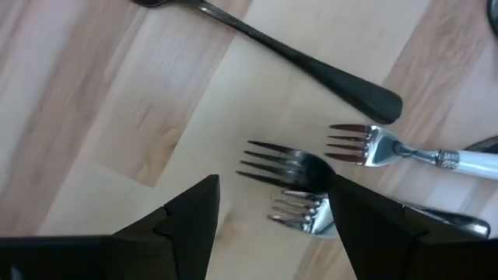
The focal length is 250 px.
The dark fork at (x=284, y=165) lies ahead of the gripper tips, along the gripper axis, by 34 mm.
